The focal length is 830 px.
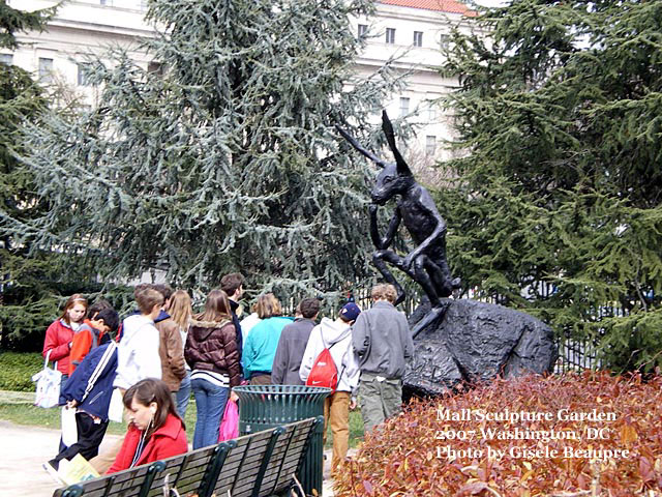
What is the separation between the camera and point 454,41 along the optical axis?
16250 millimetres

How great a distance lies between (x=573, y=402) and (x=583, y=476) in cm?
294

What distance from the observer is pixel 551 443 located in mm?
4660

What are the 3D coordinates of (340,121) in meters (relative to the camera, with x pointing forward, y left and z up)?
(17.44, -0.21, 2.67)

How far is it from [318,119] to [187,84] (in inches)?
107

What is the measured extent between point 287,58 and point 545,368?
28.9 ft

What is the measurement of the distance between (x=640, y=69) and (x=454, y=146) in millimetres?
3510

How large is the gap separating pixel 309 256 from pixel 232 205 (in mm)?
2313

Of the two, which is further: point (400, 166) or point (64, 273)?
point (64, 273)

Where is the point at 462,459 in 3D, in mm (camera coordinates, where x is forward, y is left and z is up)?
(4492, -716, -1143)

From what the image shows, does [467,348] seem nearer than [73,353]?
No

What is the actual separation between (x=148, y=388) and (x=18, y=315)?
14321mm

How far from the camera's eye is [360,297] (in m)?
17.3

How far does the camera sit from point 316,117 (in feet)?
54.2

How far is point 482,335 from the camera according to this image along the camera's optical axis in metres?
10.4

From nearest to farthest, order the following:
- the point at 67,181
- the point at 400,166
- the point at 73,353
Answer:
1. the point at 73,353
2. the point at 400,166
3. the point at 67,181

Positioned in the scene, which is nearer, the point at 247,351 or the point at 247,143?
the point at 247,351

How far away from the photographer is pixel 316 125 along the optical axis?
16.7 m

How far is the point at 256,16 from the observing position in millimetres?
16719

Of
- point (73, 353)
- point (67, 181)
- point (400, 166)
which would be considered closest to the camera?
point (73, 353)

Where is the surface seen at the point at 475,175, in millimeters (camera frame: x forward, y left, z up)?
(15406, -2688, 1359)

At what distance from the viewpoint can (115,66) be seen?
16.4 m

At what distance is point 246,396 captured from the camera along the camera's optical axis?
6.62 metres
